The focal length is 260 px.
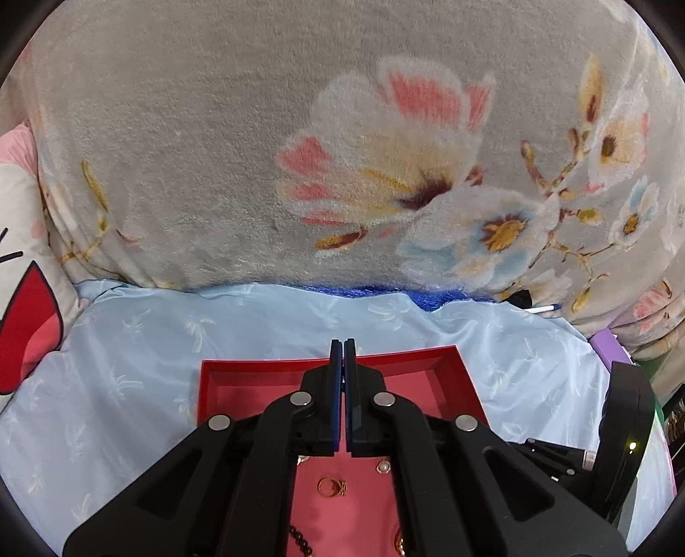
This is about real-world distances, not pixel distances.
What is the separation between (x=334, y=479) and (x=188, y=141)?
1.022 ft

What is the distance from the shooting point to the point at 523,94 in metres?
0.14

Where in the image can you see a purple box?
(608, 347)

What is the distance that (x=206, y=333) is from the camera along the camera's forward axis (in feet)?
0.84

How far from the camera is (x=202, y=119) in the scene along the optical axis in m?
0.16

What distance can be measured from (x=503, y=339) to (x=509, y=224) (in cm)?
16.1

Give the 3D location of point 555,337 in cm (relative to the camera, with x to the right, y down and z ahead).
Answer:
(34.6, 9.6, 31.8)

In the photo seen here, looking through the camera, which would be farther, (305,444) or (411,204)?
(411,204)

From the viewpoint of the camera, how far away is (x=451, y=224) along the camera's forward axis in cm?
26.6

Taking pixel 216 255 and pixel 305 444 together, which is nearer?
pixel 305 444

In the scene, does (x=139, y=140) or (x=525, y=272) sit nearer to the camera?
(x=139, y=140)

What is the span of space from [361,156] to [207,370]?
22.2 cm

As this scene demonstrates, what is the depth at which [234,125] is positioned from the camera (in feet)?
0.56

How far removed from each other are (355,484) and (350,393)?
167mm

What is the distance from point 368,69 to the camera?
0.476 feet

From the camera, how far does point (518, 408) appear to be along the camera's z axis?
0.811 ft

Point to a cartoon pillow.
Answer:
(22, 279)

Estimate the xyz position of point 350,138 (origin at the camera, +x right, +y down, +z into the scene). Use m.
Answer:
(0.006, -0.112, 0.190)

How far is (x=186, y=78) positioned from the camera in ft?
0.43

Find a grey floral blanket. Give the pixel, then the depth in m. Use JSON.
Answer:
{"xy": [257, 150], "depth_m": 0.192}
